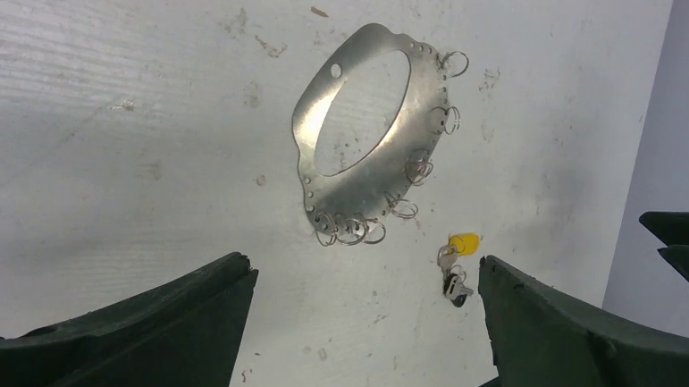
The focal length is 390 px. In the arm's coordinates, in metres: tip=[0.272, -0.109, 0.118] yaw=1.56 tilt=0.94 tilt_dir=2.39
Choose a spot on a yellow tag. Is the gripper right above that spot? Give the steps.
Yellow tag: at (464, 241)
Going straight down, the gripper lands at: (241, 213)
Offset right in the image ≈ 0.220 m
Offset up in the image ≈ -0.062 m
Image right, in the arm's axes = (cos(yaw), sin(yaw)) = (cos(1.56), sin(1.56)) = (0.011, 1.000)
Image up, in the arm's axes = (-sin(yaw), cos(yaw)) = (-1.000, 0.011)
Move = offset right × image right + offset up × image up = 0.220 × (0.011, 1.000) + (-0.062) × (-1.000, 0.011) = (0.064, 0.219) m
Target = tip + move = (0.272, -0.109) + (0.064, 0.219) = (0.336, 0.110) m
Distance to move = √(0.064² + 0.219²) = 0.228 m
Lined up (within 0.02 m)? 0.228 ≥ 0.02, so no
